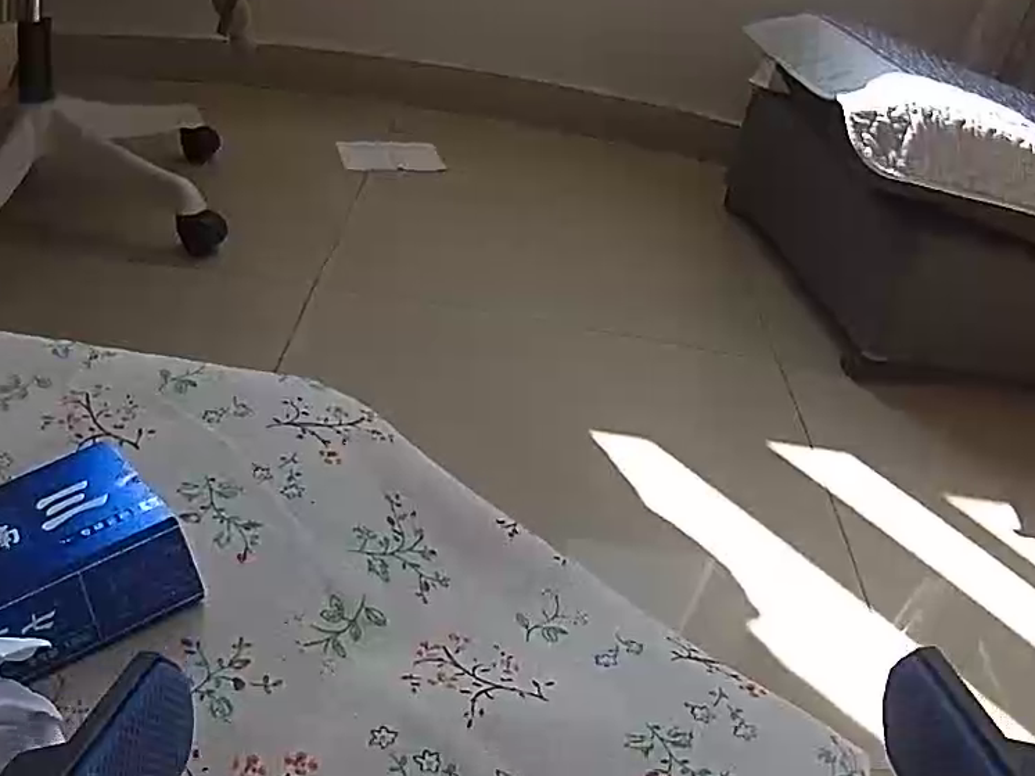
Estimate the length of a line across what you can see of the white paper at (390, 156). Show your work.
Real size ≈ 16.6 cm
Endpoints: (339, 155), (441, 157)
Size in the image = √((441 − 339)² + (157 − 155)²) = 102 px
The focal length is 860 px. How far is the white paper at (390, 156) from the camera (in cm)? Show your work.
Depth = focal length × real size / size in the image = 860 × 16.6 / 102 = 140.0 cm
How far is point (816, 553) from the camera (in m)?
0.780
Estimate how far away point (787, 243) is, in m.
1.213
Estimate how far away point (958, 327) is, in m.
1.013
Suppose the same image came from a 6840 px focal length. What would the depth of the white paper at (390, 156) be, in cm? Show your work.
Depth = focal length × real size / size in the image = 6840 × 16.6 / 102 = 1113.2 cm
